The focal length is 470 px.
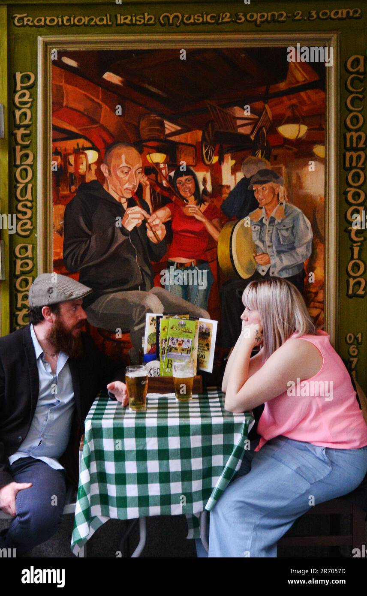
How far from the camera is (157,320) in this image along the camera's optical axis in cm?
267

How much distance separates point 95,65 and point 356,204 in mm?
1683

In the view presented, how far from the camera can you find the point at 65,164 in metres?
2.67

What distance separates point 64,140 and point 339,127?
5.15 feet

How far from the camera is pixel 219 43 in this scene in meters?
2.62

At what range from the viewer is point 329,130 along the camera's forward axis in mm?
2643

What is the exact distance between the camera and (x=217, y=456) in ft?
6.48

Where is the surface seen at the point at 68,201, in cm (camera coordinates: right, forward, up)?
(-66, 268, 55)

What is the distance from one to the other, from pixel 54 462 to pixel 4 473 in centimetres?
24

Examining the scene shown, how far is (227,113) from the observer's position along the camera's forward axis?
8.68 ft

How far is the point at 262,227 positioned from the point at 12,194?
1.45 m

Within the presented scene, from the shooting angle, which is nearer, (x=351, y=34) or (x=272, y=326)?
(x=272, y=326)

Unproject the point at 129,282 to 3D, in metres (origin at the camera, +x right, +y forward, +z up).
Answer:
(-0.31, 2.70, 0.09)

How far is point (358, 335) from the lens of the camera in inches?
107

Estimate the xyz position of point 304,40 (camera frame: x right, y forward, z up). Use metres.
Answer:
(0.68, 2.62, 1.44)

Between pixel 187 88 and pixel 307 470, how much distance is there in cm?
209

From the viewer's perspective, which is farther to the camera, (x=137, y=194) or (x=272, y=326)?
(x=137, y=194)

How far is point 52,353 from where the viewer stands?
2344 millimetres

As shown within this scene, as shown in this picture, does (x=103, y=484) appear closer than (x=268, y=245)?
Yes

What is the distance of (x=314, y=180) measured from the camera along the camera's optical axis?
266cm

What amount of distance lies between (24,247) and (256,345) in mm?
1441
